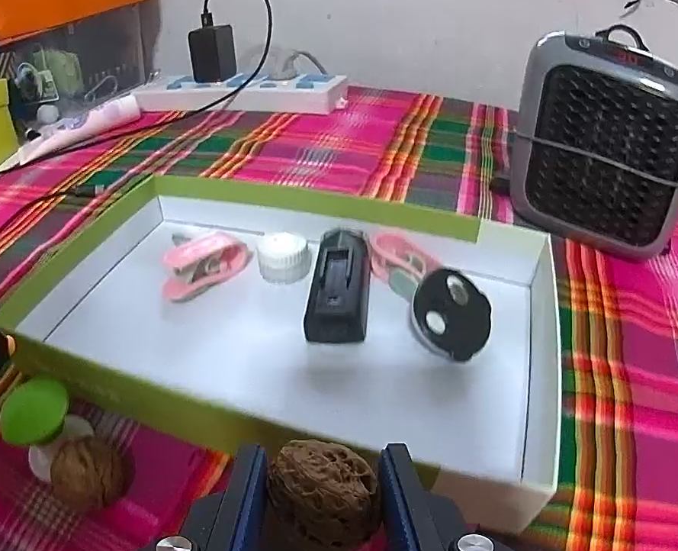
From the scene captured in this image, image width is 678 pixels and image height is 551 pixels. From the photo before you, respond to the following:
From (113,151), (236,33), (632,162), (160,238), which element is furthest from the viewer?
(236,33)

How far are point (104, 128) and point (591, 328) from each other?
0.492 m

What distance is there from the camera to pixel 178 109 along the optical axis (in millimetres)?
496

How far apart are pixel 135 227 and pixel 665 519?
1.043 feet

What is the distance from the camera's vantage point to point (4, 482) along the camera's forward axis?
0.487 ft

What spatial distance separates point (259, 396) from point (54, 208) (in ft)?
0.878

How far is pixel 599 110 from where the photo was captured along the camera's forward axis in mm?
227

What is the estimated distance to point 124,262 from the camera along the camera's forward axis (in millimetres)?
263

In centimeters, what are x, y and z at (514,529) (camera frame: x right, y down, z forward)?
(6.1, 8.4, 13.4)

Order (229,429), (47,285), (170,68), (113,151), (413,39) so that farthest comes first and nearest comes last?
(170,68)
(413,39)
(113,151)
(47,285)
(229,429)

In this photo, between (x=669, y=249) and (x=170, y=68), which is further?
(x=170, y=68)

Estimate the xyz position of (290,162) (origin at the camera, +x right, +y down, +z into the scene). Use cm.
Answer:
(-3.8, -9.1, 36.7)

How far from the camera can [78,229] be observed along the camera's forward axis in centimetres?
30.4

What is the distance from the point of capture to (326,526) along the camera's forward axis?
96 millimetres

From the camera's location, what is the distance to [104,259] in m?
0.248

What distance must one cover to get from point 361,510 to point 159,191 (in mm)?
249

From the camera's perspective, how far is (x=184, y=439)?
0.169 metres

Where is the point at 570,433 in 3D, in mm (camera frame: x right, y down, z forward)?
(99, 63, 172)

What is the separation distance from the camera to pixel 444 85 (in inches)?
22.60

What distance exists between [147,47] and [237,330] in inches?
25.58

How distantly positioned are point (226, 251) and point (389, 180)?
0.142 meters

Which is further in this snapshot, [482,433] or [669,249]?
[669,249]

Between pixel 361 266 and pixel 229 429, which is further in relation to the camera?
pixel 361 266
